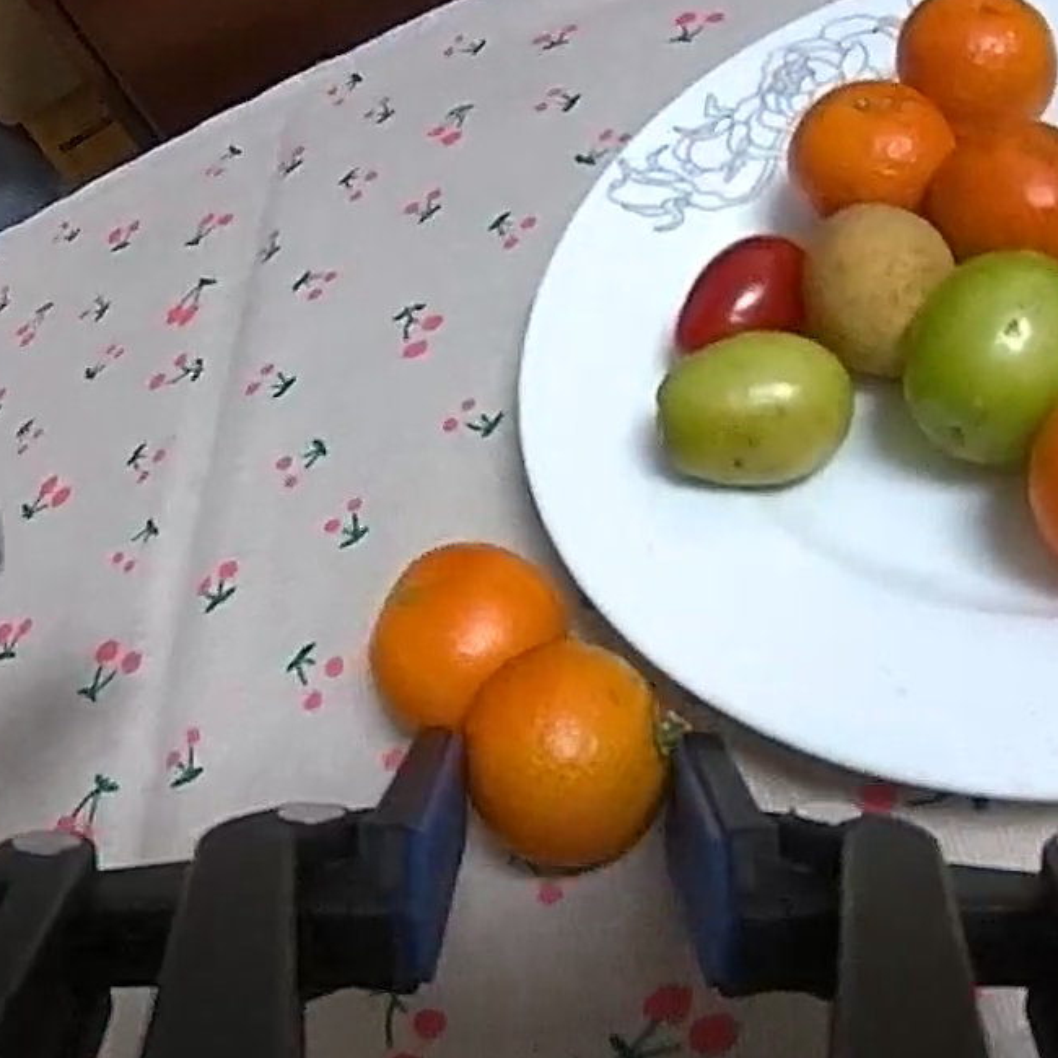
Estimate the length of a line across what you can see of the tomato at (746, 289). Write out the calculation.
Real size ≈ 2.1 cm
Edge pixels: (684, 301), (801, 280)
Size in the image = √((801 − 684)² + (301 − 280)²) = 119 px
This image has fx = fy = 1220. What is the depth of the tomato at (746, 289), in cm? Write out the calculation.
Depth = focal length × real size / size in the image = 1220 × 2.1 / 119 = 21.5 cm
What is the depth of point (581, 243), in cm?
24.4
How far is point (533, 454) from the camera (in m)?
0.209
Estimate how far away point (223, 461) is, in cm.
27.1
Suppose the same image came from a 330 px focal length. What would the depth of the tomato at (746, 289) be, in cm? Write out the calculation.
Depth = focal length × real size / size in the image = 330 × 2.1 / 119 = 5.8 cm
